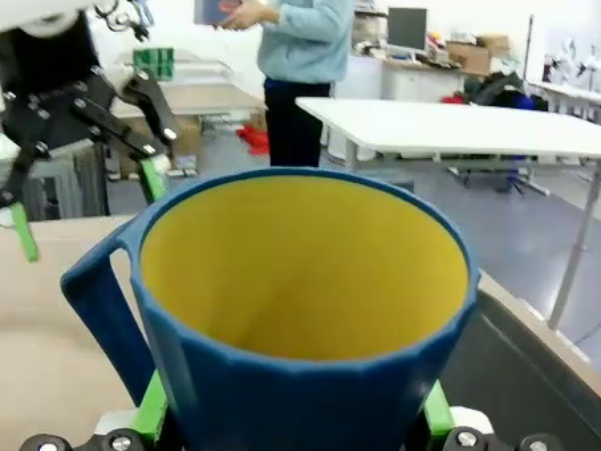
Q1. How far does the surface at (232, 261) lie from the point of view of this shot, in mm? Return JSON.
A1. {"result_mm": 135}

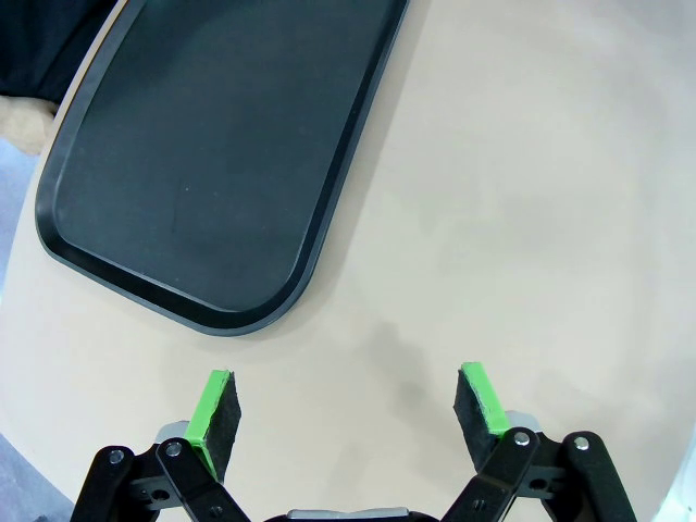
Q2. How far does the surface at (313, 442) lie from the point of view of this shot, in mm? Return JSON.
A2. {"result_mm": 228}

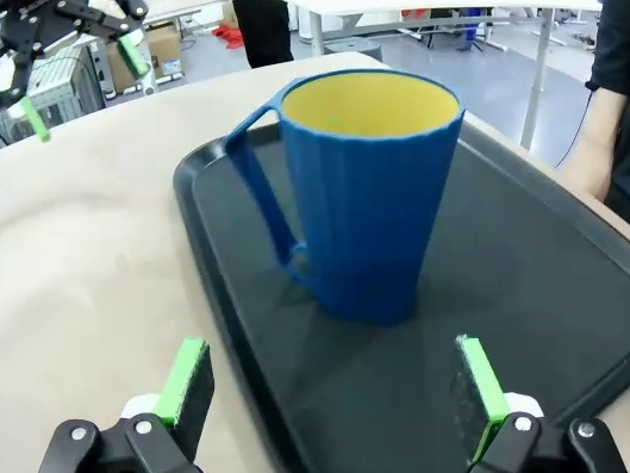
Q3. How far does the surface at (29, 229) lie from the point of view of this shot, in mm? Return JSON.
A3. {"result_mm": 326}

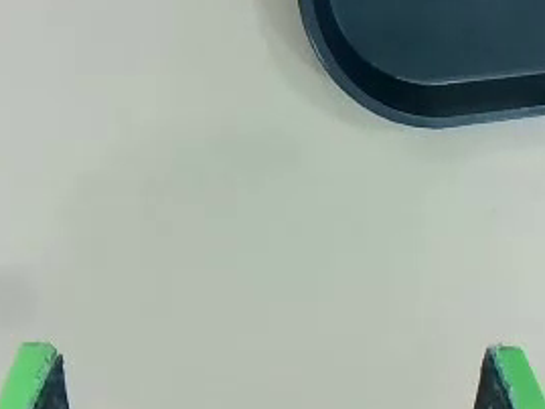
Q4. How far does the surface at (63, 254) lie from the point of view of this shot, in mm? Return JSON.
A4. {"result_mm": 280}

